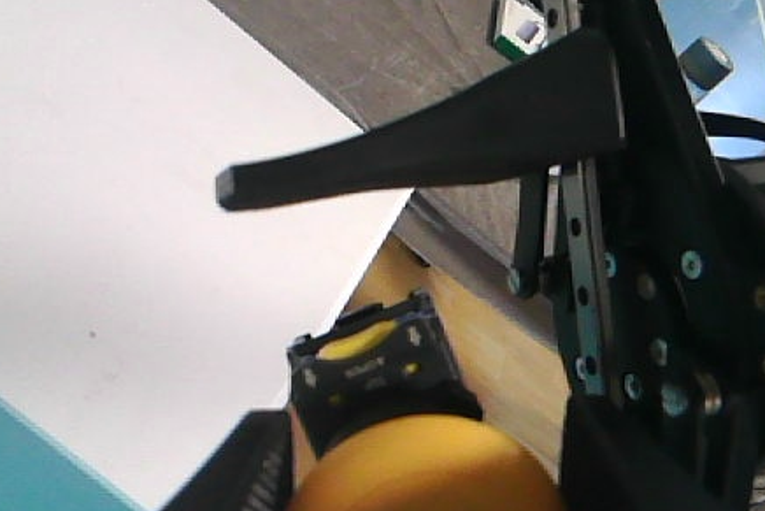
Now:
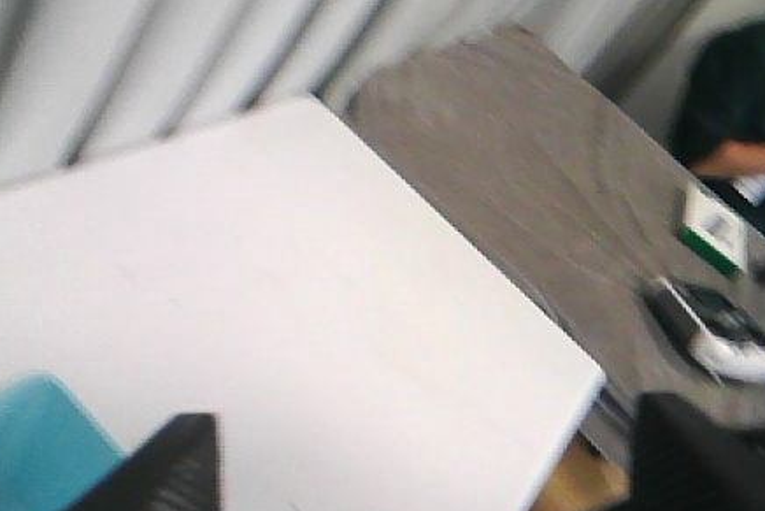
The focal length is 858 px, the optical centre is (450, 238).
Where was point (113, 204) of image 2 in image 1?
out of view
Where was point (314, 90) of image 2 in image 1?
out of view
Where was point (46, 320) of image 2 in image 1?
out of view
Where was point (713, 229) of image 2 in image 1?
[528, 37]
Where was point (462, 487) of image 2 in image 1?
[276, 300]
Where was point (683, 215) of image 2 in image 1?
[498, 24]
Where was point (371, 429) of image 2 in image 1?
[174, 251]
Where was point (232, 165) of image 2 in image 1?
out of view
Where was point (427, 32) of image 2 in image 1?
out of view
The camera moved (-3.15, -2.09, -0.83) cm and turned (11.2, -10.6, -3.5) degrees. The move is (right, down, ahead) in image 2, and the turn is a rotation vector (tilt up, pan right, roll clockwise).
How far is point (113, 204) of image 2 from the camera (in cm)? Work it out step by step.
In image 1: out of view, so can't triangulate
Estimated depth ≈ 74.0 cm
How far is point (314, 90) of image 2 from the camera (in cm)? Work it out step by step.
In image 1: out of view, so can't triangulate
Estimated depth ≈ 108.9 cm
